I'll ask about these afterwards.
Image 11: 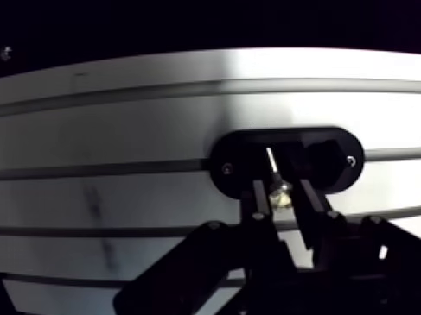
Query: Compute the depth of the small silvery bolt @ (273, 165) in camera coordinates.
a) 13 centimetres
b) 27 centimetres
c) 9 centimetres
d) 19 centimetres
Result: d)
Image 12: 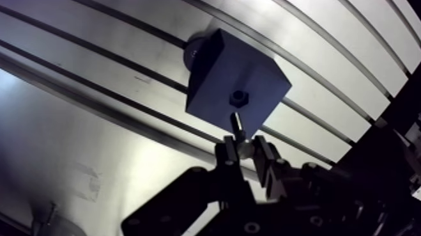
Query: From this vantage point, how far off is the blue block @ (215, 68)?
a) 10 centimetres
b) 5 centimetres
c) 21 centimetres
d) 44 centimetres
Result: c)
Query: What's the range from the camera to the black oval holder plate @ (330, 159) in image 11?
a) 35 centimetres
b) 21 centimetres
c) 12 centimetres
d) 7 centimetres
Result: b)
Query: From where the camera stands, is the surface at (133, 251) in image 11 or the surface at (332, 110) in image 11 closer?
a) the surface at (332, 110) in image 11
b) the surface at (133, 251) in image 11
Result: a)
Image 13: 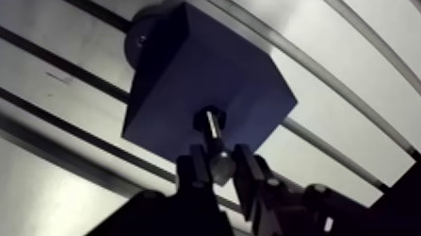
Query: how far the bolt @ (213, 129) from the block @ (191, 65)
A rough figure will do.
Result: 4 centimetres.
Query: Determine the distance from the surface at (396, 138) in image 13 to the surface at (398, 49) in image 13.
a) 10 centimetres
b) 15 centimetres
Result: a)
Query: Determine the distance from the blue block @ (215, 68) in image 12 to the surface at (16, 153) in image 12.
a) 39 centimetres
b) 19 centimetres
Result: a)
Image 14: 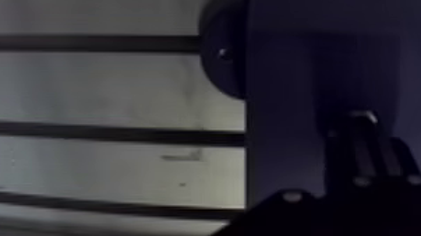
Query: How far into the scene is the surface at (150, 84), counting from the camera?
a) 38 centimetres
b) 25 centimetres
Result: b)
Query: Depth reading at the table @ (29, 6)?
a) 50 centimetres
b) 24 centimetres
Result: b)
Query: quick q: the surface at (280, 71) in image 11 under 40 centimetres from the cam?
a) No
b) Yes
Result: b)
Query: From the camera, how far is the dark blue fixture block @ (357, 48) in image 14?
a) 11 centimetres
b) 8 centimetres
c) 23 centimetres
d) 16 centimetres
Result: d)
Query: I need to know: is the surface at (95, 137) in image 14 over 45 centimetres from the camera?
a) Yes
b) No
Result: b)
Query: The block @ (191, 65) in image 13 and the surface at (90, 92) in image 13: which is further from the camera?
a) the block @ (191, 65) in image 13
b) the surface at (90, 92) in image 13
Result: b)
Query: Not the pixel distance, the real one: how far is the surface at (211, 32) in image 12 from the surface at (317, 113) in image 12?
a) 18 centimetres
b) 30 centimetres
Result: a)
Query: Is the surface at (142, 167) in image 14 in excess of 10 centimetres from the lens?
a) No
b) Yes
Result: b)
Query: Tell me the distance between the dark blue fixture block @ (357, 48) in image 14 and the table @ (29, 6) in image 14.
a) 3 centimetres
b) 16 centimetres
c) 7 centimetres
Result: b)
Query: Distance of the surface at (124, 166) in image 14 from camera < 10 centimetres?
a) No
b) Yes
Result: a)
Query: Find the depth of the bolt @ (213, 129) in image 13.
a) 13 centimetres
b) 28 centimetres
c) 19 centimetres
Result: c)
